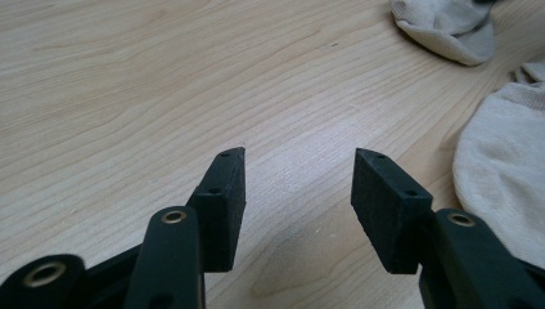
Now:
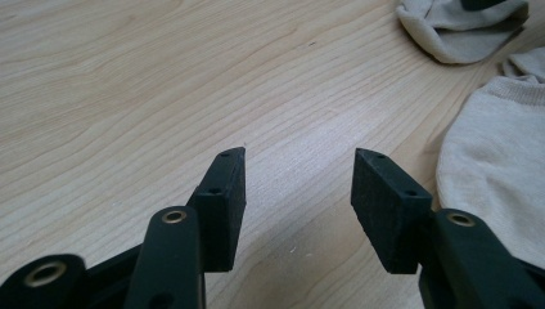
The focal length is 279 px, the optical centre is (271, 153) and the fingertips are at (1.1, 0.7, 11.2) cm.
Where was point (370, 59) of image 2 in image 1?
[389, 61]
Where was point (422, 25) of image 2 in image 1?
[436, 34]
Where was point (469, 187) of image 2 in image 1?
[484, 181]
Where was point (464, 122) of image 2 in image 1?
[479, 123]
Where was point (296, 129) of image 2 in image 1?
[320, 122]
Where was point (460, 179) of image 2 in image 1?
[475, 173]
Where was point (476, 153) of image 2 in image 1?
[490, 151]
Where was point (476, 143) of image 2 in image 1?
[490, 142]
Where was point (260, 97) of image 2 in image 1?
[286, 91]
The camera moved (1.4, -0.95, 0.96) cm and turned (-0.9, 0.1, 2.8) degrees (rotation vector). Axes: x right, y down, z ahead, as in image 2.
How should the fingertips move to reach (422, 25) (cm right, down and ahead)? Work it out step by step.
Same point in image 1: (436, 34)
Lens distortion: small
With the camera's turn undone = (436, 34) rotated by (0.9, -0.1, -2.8) degrees = (430, 21)
Shift in x = 430 - 422 = 8 px, too small to triangulate
Depth by eye ≈ 19.0 cm
Right of the camera ≈ 10.4 cm
Down from the camera ≈ -8.9 cm
From the fingertips = (right, down, depth) - fingertips = (10.4, -8.9, 19.0) - (1.1, 0.7, 11.2) = (9.3, -9.6, 7.8) cm
If I closed now, would that point be between the fingertips? no
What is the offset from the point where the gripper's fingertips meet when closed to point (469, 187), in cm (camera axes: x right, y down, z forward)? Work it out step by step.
Same point in image 1: (484, 181)
Lens distortion: small
With the camera's turn undone = (484, 181) rotated by (0.9, -0.1, -2.8) degrees = (484, 166)
Shift in y = 166 - 187 = -21 px
Pixels from centre = 166 - 153 = 13 px
Depth = (focal length · move down - pixels from centre · move ahead) / shift = (279 · (-0.95) - 13 · 0.96) / (-21) = (-265.05 - 12.48) / (-21) = -277.53 / (-21) = 13.2 cm
Right of the camera = (x - centre x) · depth / focal length = (469 - 271) · 13.2 / 279 = 9.4 cm
Down from the camera = (y - centre y) · depth / focal length = (187 - 153) · 13.2 / 279 = 1.6 cm
From the fingertips = (right, down, depth) - fingertips = (9.4, 1.6, 13.2) - (1.1, 0.7, 11.2) = (8.3, 0.9, 2.0) cm
If I closed now, would that point be between the fingertips? no
